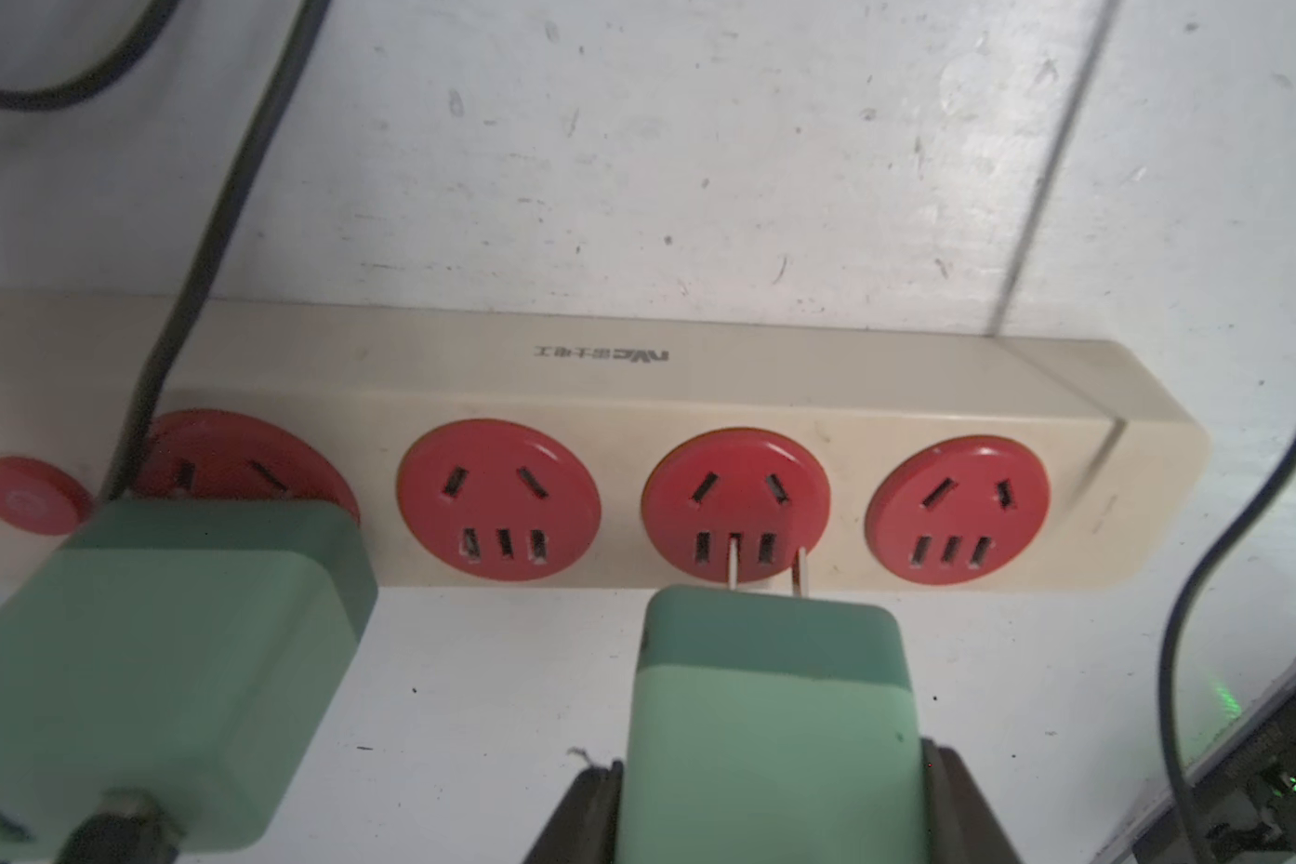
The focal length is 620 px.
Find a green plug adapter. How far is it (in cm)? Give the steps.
Location: (152, 673)
Opposite edges: (30, 580), (274, 811)
Size in the image = sqrt((274 - 30)^2 + (811 - 580)^2) = 336 px
Actual size ≈ 5.0 cm
Depth = focal length * actual size / size in the image = 620 * 5.0 / 336 = 9.2 cm
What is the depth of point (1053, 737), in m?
0.26
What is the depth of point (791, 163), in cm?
11.8
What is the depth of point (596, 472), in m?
0.11
